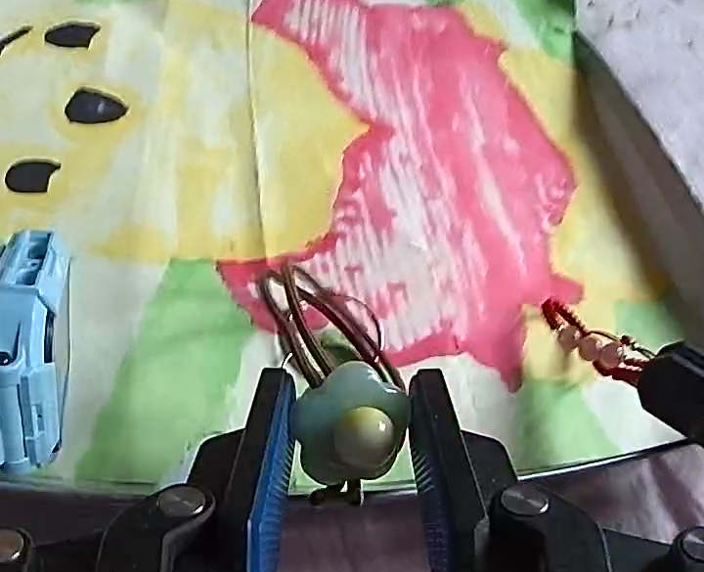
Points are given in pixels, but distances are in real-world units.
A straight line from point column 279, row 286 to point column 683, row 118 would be 28 cm long.
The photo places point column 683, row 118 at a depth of 32 cm.
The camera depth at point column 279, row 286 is 18 cm.
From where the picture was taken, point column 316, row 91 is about 24 cm away.
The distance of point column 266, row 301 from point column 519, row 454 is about 9 cm.
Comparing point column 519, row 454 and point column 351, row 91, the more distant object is point column 351, row 91.
